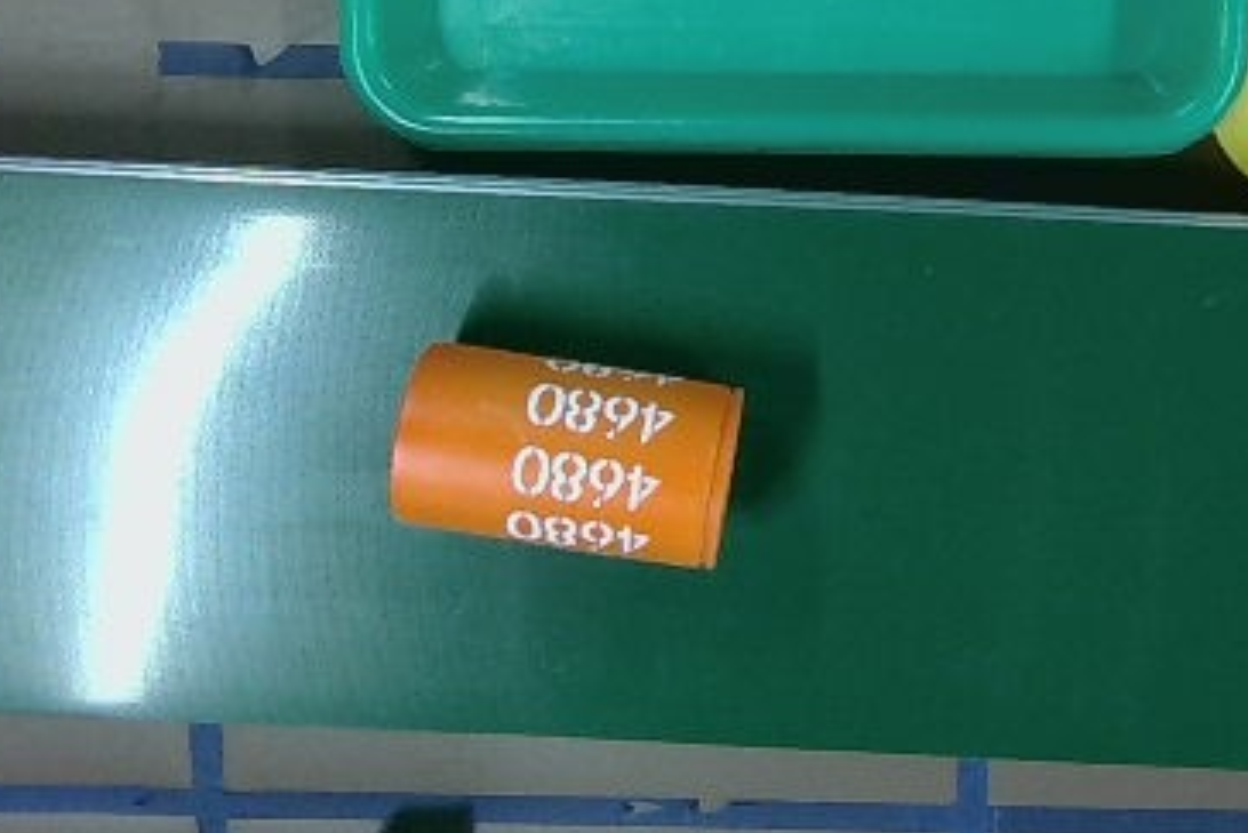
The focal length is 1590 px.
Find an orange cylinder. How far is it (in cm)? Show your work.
Position in the image: (557, 454)
Opposite edges: (399, 427), (728, 481)
Apparent size = sqrt((728 - 399)**2 + (481 - 427)**2) = 333 px
Real size ~ 8.1 cm
Distance = focal length * real size / apparent size = 1590 * 8.1 / 333 = 38.7 cm
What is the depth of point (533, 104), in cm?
45.4
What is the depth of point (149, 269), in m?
0.411
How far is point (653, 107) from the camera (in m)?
0.451
